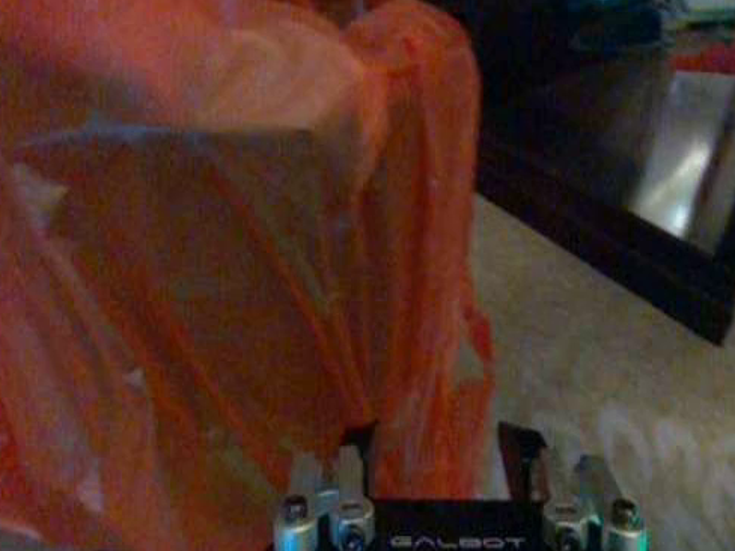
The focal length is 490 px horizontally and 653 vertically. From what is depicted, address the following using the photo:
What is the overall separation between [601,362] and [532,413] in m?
0.114

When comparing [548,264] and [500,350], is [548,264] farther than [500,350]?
Yes

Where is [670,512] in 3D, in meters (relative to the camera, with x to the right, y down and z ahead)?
(0.257, 0.151, 0.388)

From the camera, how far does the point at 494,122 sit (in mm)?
713

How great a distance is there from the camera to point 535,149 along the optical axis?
676 millimetres

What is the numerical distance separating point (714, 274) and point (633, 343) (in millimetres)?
118

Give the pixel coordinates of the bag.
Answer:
(199, 249)

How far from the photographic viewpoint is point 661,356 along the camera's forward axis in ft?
1.715

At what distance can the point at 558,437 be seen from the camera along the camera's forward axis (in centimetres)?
44.0

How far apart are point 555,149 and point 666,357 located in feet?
0.832

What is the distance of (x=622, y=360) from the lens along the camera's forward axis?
1.687 ft

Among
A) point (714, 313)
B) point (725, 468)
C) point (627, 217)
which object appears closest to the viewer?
point (725, 468)

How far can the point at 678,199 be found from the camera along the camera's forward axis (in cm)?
56.9

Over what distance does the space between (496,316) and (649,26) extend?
0.336 metres

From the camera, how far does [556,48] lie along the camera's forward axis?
63.9 centimetres

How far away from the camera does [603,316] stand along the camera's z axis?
1.857 feet

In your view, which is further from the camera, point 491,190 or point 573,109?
point 491,190

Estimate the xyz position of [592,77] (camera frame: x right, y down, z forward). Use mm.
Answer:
(291, -192, 606)
